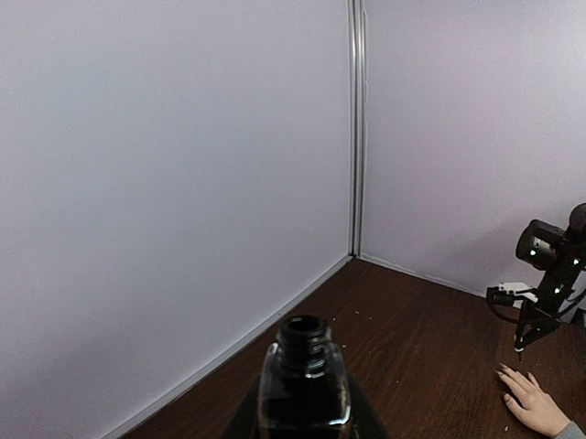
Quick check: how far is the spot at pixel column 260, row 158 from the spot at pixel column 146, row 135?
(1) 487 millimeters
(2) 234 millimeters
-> 2
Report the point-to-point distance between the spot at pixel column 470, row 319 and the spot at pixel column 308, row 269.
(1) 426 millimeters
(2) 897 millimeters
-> 1
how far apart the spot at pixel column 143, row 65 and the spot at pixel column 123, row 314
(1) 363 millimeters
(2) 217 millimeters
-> 1
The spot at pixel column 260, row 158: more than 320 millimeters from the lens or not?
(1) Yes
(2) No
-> 1
